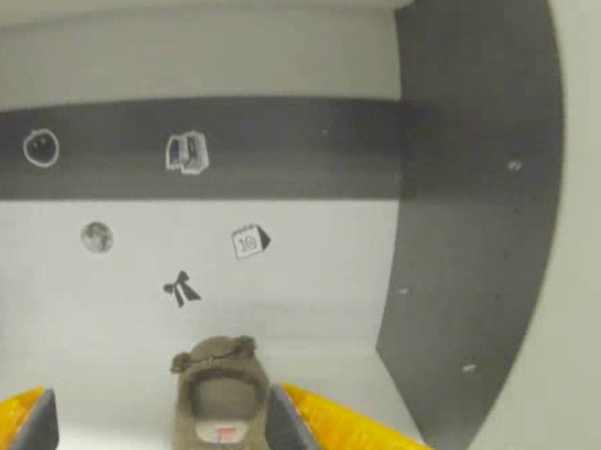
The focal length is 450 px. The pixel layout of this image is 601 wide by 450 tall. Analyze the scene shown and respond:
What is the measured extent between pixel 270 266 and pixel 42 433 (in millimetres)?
385

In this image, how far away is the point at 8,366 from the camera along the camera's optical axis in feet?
1.278

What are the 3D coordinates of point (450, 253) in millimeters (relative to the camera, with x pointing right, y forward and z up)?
(129, 354, -26)

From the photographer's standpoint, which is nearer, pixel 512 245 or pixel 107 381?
pixel 512 245

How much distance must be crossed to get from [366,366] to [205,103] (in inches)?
15.18

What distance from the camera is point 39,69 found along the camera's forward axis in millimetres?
392

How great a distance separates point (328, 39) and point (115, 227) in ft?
1.106

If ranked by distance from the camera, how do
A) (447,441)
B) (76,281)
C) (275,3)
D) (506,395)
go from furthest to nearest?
1. (76,281)
2. (275,3)
3. (447,441)
4. (506,395)

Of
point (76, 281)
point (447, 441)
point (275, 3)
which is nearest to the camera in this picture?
point (447, 441)

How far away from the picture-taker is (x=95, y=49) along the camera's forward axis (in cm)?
40.0

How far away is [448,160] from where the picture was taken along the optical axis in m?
0.354

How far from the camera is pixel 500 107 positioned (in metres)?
0.263

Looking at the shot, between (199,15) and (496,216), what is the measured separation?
36.4 centimetres

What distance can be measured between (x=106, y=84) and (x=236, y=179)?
185 millimetres

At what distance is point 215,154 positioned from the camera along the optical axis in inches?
17.74

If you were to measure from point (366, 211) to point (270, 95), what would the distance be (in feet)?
0.579

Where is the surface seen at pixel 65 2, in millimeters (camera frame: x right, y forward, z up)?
(-202, 317, 247)

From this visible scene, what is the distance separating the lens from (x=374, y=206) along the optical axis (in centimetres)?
48.5

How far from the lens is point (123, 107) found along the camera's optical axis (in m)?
0.423

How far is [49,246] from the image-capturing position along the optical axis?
0.442 metres

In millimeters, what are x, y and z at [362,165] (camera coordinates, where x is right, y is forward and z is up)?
(70, 474, 72)

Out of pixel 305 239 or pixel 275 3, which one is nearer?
pixel 275 3
